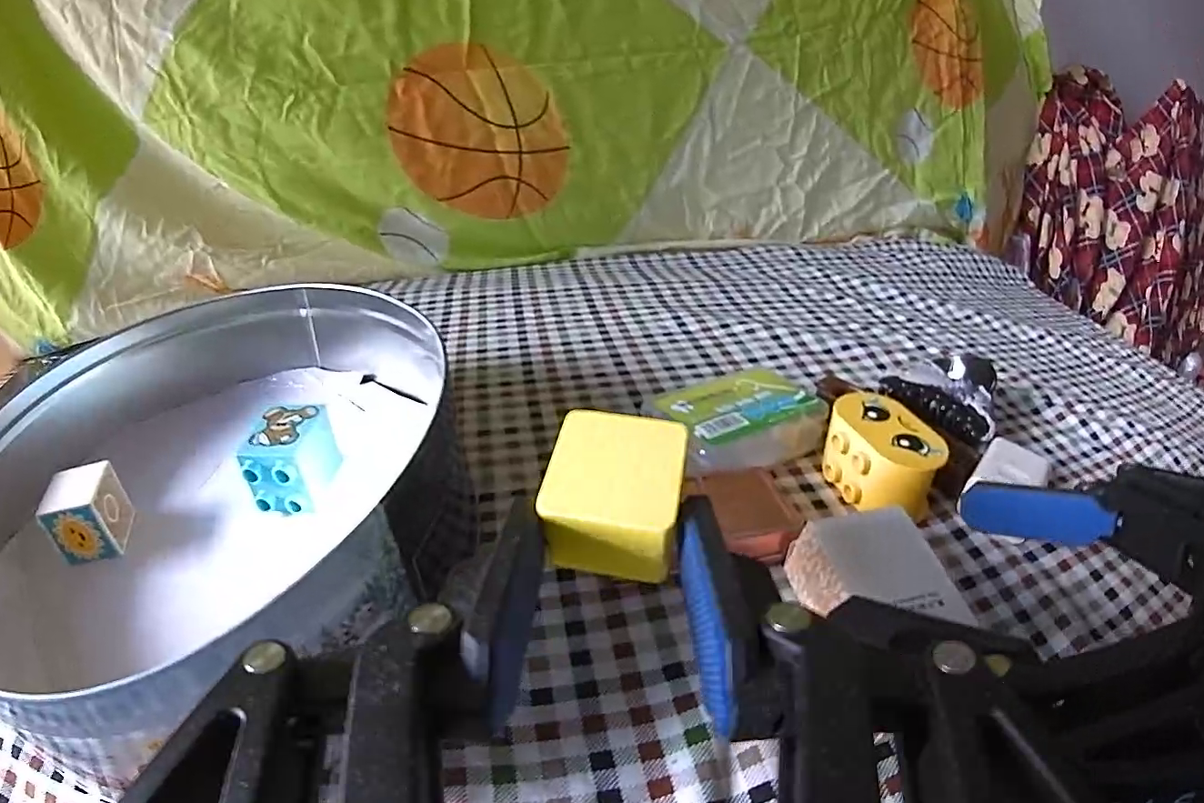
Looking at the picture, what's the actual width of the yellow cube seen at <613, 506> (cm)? 2.9cm
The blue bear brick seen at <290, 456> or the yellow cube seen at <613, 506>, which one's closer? the yellow cube
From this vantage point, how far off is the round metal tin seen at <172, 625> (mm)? 141mm
